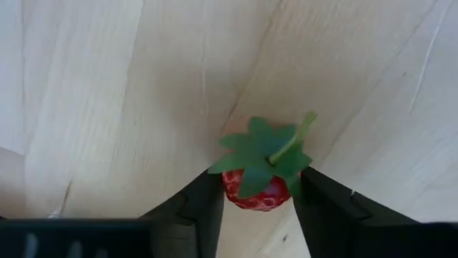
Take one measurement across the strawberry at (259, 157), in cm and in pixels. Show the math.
True size ≈ 3.5 cm
Opposite edges: (254, 210), (264, 119)
Apparent size = √((264 - 254)² + (210 - 119)²) = 92 px
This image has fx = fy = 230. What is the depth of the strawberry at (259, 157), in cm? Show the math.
Depth = focal length · true size / apparent size = 230 · 3.5 / 92 = 8.8 cm
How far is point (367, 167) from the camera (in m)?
0.10
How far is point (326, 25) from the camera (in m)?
0.08
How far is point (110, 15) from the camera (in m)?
0.09
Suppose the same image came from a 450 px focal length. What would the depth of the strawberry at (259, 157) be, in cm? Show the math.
Depth = focal length · true size / apparent size = 450 · 3.5 / 92 = 17.1 cm
